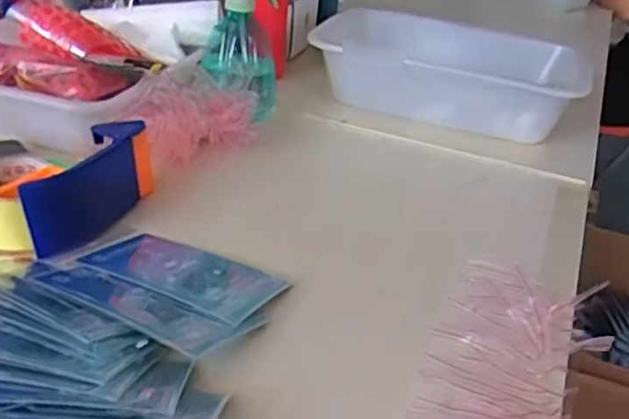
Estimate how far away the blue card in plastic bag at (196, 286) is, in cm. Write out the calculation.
Opposite edges: (76, 259), (289, 286)
Real size ≈ 15.5 cm
Size in pixels = √((289 − 76)² + (286 − 259)²) = 215 px
Focal length ≈ 680 px
Depth = focal length × real size ÷ size in pixels = 680 × 15.5 ÷ 215 = 49.0 cm
